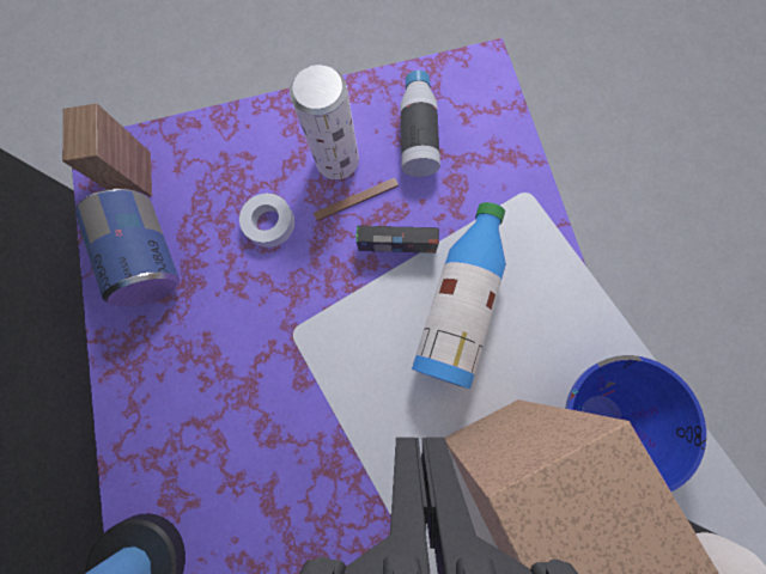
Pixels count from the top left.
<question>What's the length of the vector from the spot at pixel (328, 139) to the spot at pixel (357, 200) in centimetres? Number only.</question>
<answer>9.2</answer>
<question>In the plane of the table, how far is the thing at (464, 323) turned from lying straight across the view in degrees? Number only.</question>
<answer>71</answer>
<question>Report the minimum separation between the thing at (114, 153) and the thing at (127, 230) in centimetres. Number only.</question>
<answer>1.8</answer>
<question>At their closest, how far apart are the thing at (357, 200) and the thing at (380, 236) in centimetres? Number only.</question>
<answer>3.8</answer>
